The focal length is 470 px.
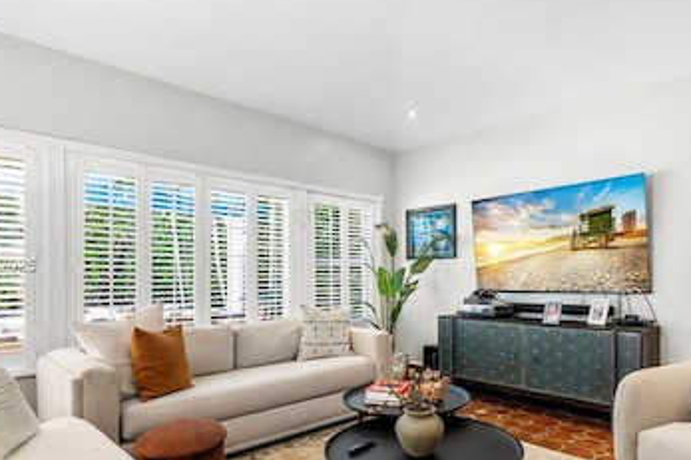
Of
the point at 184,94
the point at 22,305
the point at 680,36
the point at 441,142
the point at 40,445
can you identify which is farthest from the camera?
the point at 441,142

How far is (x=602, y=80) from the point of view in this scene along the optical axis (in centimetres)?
369

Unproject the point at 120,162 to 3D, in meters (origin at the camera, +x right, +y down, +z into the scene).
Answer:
(-1.69, -0.50, 4.07)

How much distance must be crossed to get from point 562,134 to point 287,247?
2921 mm

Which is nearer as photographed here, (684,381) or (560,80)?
(684,381)

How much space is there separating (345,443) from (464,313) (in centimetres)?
259

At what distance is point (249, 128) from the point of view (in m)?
4.75

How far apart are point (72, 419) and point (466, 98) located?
3.64 meters

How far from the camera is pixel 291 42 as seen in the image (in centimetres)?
341

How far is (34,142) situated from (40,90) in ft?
1.18

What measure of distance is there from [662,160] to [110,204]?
4390 millimetres

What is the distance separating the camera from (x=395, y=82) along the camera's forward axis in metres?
3.95

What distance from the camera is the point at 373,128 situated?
517 centimetres

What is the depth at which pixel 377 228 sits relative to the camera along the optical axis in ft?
18.4

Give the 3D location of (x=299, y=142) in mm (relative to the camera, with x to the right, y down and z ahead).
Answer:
(-406, -877, 5095)

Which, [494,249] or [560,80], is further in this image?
[494,249]

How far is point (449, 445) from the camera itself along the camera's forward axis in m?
2.18

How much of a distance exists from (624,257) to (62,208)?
4349mm

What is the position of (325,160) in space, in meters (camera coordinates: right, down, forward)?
(-0.15, -0.73, 5.30)

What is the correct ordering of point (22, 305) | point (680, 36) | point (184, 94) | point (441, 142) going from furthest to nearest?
1. point (441, 142)
2. point (184, 94)
3. point (22, 305)
4. point (680, 36)

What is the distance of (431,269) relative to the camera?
543cm

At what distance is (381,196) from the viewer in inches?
229

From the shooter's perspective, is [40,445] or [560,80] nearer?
[40,445]
